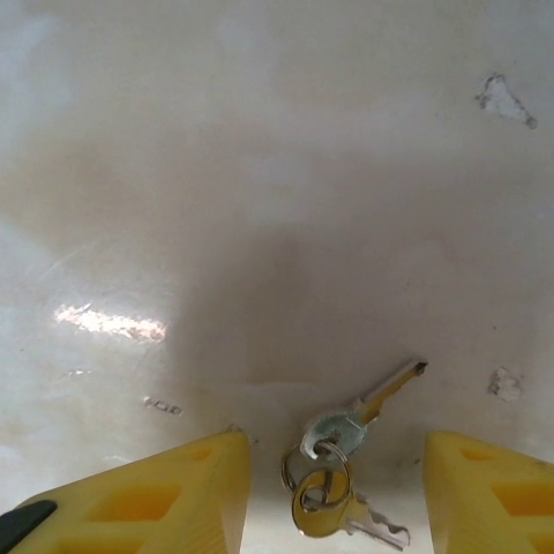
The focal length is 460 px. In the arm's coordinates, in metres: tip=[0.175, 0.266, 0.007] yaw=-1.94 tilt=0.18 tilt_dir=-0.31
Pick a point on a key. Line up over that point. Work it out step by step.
Key: at (343, 427)
Going straight down, the gripper lands at: (337, 453)
Error right in the image ≈ 0.001 m
Error up in the image ≈ 0.007 m
Image right, in the arm's axes = (cos(yaw), sin(yaw)) = (cos(-1.94), sin(-1.94)) = (-0.361, -0.933)
Image up, in the arm's axes = (-sin(yaw), cos(yaw)) = (0.933, -0.361)
Move = error right · image right + error up · image up = 0.001 · (-0.361, -0.933) + 0.007 · (0.933, -0.361) = (0.006, -0.003) m
Target = tip + move = (0.175, 0.266) + (0.006, -0.003) = (0.181, 0.263) m
Length of the move = √(0.006² + (-0.003)²) = 0.007 m
Lined up before moving (within 0.02 m)? 0.007 < 0.02, so yes
